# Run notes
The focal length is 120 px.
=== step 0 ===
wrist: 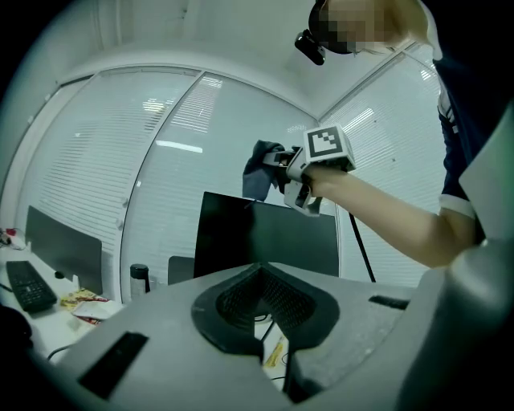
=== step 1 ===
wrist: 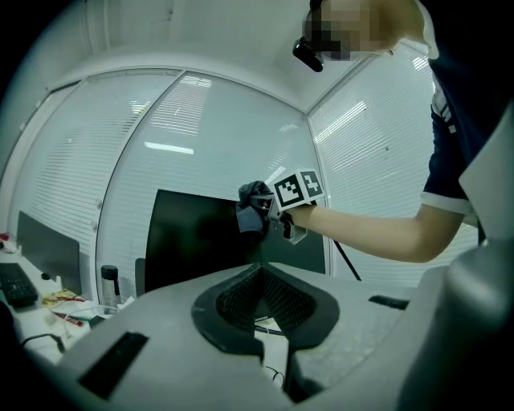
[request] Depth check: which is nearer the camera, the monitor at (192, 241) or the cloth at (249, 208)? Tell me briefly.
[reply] The monitor is closer to the camera.
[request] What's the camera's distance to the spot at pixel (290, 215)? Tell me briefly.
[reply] The spot at pixel (290, 215) sits about 273 mm away.
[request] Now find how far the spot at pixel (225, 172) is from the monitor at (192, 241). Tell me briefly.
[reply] Approximately 394 mm.
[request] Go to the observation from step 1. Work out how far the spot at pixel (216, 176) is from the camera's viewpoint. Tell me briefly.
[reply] Maybe 556 mm.
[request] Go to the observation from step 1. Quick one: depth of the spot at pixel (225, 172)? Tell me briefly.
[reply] 581 mm.
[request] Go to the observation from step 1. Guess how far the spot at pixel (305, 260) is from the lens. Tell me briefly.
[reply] Its depth is about 421 mm.
